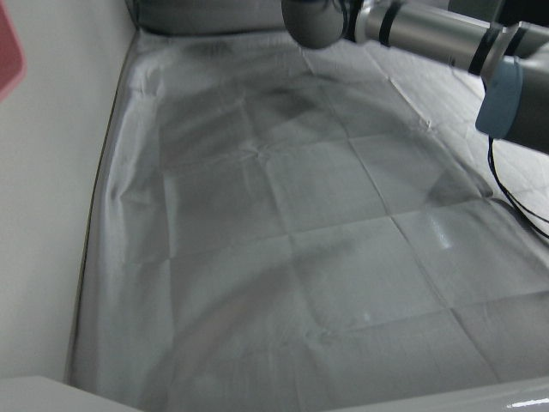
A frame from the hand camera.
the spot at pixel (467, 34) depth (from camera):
71cm
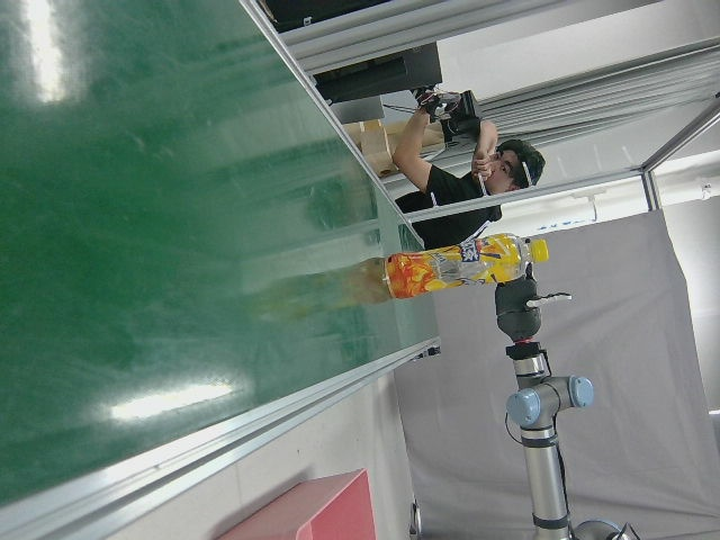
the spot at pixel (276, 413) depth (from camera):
27cm
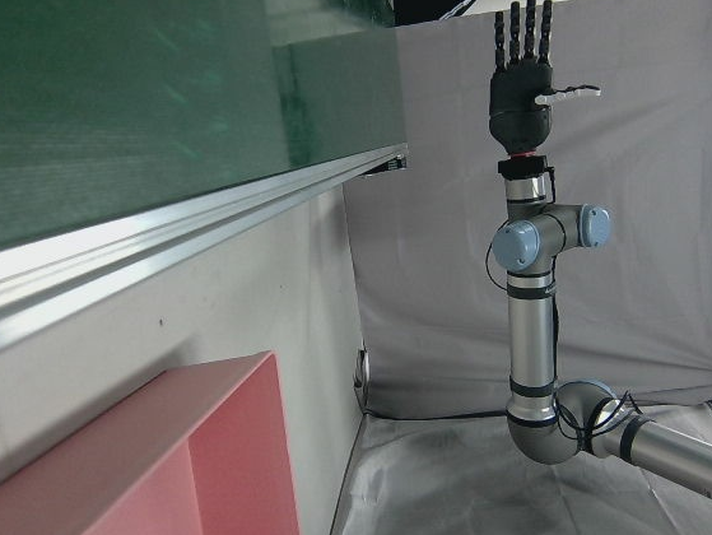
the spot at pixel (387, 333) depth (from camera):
156cm
